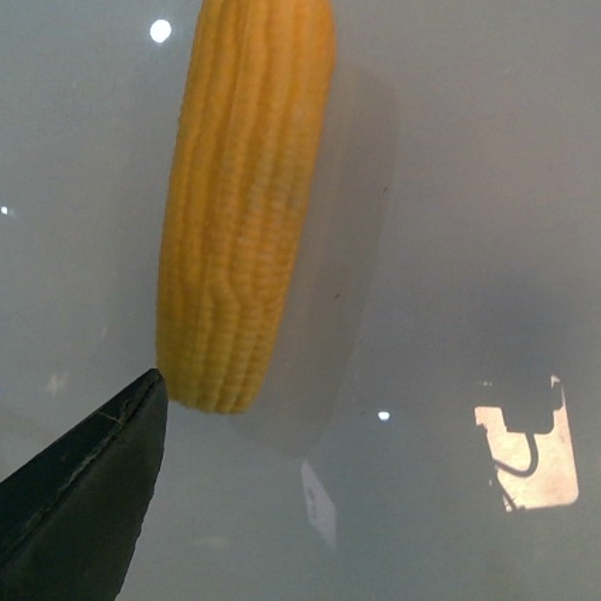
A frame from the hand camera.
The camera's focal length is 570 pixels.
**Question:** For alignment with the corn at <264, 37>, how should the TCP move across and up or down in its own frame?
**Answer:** left: 3.6cm, up: 4.3cm

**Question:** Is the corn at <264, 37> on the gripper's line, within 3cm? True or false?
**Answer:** false

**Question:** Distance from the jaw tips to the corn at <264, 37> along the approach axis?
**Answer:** roughly 11.8cm

